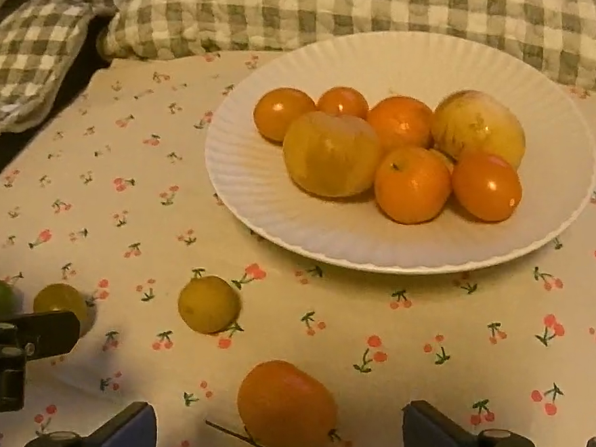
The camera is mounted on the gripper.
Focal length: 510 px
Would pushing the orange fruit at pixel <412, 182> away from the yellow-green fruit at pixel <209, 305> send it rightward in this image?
yes
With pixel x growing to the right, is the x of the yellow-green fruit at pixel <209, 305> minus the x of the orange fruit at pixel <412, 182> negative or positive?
negative
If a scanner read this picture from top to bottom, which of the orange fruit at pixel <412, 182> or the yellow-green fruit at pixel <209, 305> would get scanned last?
the yellow-green fruit
